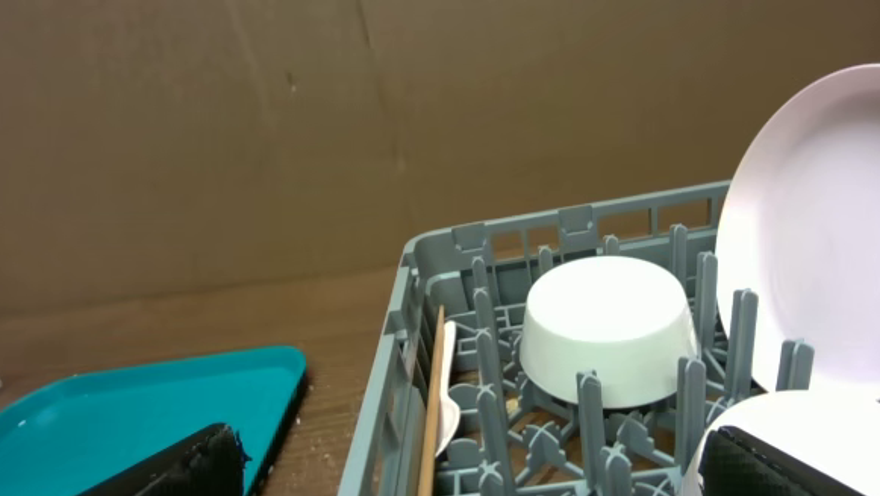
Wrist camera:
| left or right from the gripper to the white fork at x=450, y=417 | Left |
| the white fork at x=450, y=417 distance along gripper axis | 18.1 cm |
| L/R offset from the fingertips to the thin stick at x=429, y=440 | Left 2.6 cm |
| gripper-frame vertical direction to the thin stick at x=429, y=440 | Down |
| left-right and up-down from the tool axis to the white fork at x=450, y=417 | Left 1.5 cm; down 15.0 cm |
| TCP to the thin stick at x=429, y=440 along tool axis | 15.6 cm |
